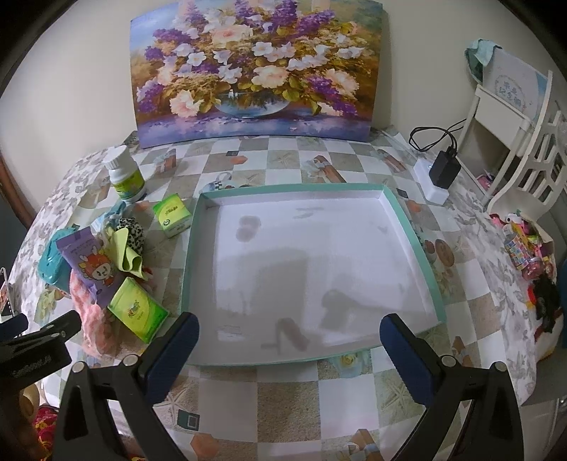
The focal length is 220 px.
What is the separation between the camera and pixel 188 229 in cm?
30.0

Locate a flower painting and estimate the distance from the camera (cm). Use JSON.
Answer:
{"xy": [254, 66], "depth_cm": 34.3}

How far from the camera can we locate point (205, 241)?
11.17 inches

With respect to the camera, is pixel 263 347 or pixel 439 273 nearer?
pixel 263 347

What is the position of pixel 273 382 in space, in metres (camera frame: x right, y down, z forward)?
(-0.014, 0.134, 0.192)

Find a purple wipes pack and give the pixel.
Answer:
[90,266]

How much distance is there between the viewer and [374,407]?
173 millimetres

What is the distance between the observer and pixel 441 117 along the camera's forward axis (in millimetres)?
442

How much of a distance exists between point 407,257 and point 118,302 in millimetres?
375

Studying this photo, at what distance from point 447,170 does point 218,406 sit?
1.647 feet

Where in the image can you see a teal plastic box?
(52,262)

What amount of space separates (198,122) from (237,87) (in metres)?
0.126

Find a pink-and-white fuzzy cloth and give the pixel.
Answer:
(90,318)

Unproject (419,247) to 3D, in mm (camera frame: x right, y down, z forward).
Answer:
(179, -3, 258)

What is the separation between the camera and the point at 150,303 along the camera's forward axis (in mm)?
200

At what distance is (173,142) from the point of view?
451mm

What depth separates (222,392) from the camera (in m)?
0.181

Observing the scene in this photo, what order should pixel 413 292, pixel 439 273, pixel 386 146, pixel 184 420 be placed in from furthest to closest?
pixel 386 146, pixel 439 273, pixel 413 292, pixel 184 420

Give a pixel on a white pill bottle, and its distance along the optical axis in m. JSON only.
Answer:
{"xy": [125, 173], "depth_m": 0.281}

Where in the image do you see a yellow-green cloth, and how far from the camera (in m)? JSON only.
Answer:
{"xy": [124, 248], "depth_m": 0.205}

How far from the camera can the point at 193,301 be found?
0.235m

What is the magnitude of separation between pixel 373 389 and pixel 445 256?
23.9 cm

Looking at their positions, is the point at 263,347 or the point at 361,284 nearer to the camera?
the point at 263,347
